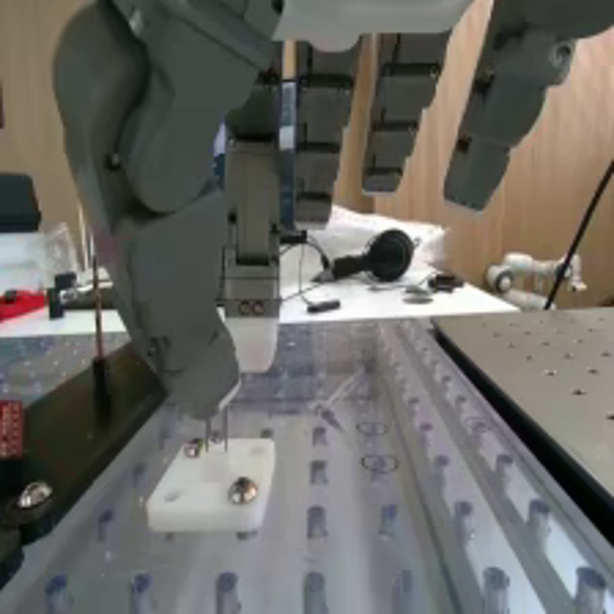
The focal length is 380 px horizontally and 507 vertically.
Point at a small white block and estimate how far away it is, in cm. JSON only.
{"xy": [193, 497], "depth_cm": 12.7}
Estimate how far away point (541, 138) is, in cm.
253.5
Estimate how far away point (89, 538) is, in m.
0.12
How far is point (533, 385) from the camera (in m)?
0.21
